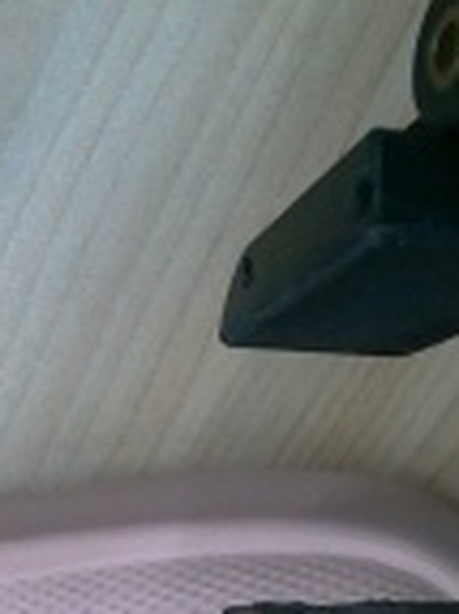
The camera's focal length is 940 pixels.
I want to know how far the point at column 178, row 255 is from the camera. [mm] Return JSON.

{"estimate_mm": 169}

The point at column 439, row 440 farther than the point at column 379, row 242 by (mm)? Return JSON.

{"estimate_mm": 84}

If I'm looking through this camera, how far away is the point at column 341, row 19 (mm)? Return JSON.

{"estimate_mm": 171}

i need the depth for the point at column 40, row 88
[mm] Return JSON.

{"estimate_mm": 176}

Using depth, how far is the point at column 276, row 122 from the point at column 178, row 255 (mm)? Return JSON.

{"estimate_mm": 27}

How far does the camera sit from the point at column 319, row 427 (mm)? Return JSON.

{"estimate_mm": 162}

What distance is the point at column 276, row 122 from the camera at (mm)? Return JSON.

{"estimate_mm": 170}

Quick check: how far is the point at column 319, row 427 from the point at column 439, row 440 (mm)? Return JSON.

{"estimate_mm": 21}

